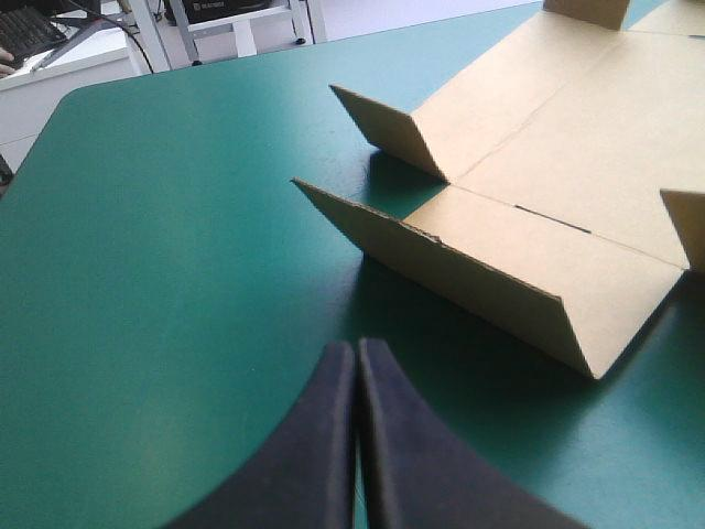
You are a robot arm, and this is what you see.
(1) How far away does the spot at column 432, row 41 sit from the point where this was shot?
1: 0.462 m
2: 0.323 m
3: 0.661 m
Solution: 3
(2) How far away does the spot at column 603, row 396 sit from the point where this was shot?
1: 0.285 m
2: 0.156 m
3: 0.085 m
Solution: 1
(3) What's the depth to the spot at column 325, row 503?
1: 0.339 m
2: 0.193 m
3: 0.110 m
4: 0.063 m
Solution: 4
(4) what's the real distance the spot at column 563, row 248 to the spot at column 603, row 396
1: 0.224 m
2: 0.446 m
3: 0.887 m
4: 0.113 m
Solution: 4
